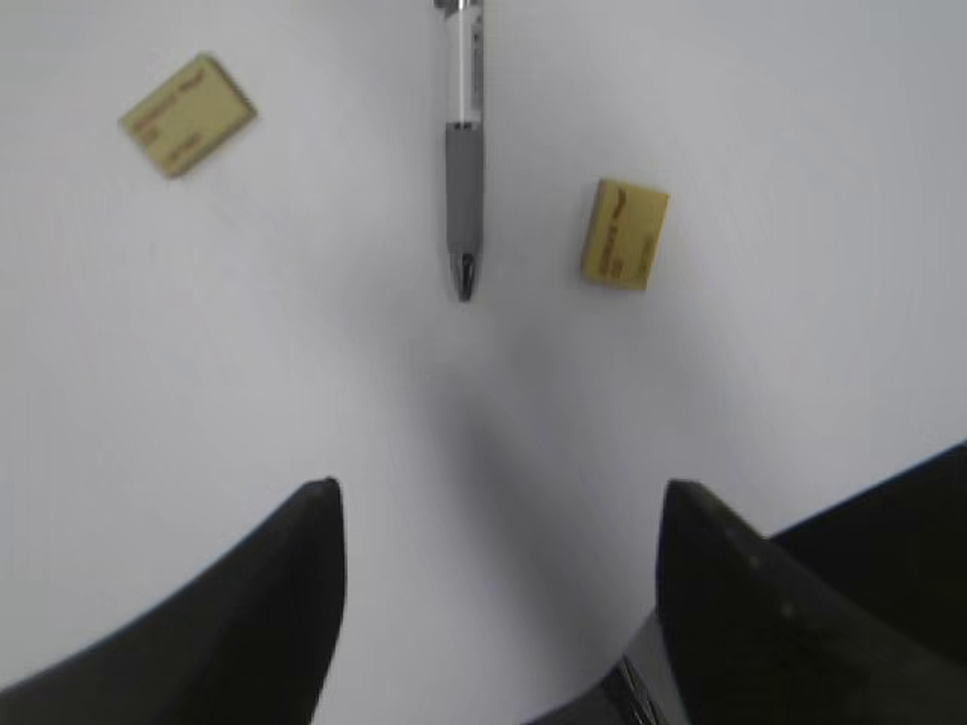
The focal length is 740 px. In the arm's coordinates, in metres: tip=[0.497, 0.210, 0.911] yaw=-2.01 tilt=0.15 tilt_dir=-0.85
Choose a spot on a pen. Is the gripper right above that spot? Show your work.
Pen: pixel (464, 168)
Spot straight below the gripper: (470, 343)
Gap right in the image ≈ -0.003 m
Gap up in the image ≈ 0.058 m
Image right, in the arm's axes = (cos(yaw), sin(yaw)) = (cos(-2.01), sin(-2.01)) = (-0.425, -0.905)
Image up, in the arm's axes = (-sin(yaw), cos(yaw)) = (0.905, -0.425)
Move = gap right · image right + gap up · image up = -0.003 · (-0.425, -0.905) + 0.058 · (0.905, -0.425) = (0.054, -0.022) m
Goal = tip + move = (0.497, 0.210) + (0.054, -0.022) = (0.551, 0.188) m
Length of the move = √(0.054² + (-0.022)²) = 0.058 m
Lined up (within 0.02 m)? 0.058 ≥ 0.02, so no
